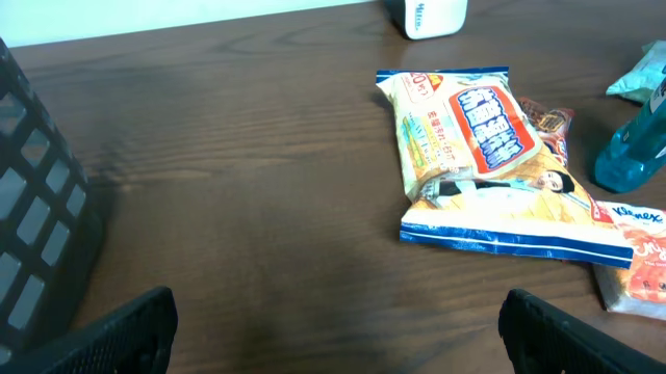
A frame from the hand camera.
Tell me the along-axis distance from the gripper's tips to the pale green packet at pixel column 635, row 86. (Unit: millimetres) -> 280 mm
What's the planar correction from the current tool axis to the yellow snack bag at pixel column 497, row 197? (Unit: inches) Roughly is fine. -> right: 4 in / down: 1 in
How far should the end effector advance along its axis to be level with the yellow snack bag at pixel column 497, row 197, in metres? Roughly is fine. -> 0.11 m
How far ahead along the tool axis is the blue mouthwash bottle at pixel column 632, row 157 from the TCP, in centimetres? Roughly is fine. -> 17 cm
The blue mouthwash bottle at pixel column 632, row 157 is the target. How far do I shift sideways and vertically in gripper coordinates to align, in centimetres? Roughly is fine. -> right: 23 cm / down: 2 cm
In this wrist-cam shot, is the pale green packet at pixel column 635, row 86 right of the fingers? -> yes
